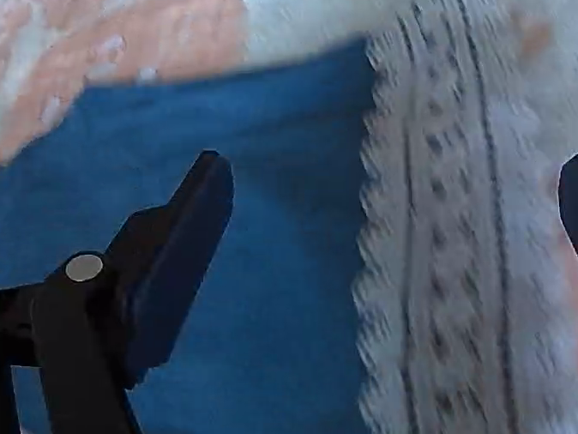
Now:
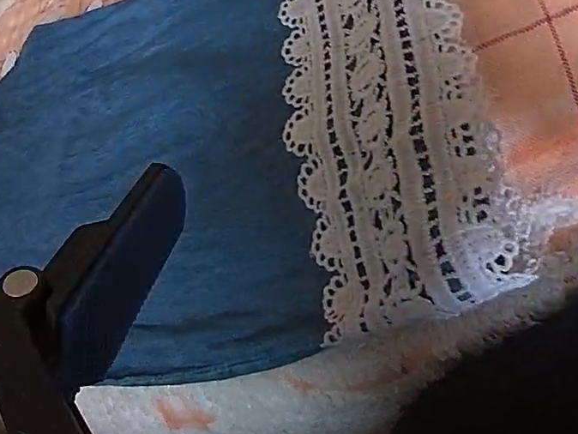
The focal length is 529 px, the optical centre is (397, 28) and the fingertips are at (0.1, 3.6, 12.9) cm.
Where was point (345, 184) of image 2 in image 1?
[413, 357]
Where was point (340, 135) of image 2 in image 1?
[413, 307]
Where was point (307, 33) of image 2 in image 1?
[391, 190]
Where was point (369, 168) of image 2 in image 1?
[441, 351]
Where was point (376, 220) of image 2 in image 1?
[443, 399]
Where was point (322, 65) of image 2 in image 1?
[404, 232]
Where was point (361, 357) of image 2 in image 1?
out of view
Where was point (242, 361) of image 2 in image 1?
out of view
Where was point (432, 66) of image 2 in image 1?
[525, 268]
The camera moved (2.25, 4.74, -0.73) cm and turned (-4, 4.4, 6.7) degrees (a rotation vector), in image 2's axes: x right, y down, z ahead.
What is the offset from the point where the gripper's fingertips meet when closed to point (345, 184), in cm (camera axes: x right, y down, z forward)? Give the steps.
Match in image 1: (413, 357)
Lens distortion: too large to triangulate
Estimated depth ≈ 16.0 cm
Right of the camera ≈ -1.6 cm
Down from the camera ≈ 4.9 cm
Offset = (right, down, depth) - fingertips = (-1.6, 4.9, 16.0) - (0.1, 3.6, 12.9) = (-1.7, 1.3, 3.1) cm
Between the fingers? no
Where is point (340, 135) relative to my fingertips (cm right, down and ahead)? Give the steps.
Match in image 1: (413, 307)
Lens distortion: too large to triangulate
Estimated depth ≈ 16.9 cm
Right of the camera = (x - centre x) · depth / focal length = (340 - 397) · 16.9 / 529 = -1.8 cm
Down from the camera = (y - centre y) · depth / focal length = (135 - 28) · 16.9 / 529 = 3.4 cm
Offset = (right, down, depth) - fingertips = (-1.8, 3.4, 16.9) - (0.1, 3.6, 12.9) = (-1.9, -0.2, 4.0) cm
Between the fingers? no
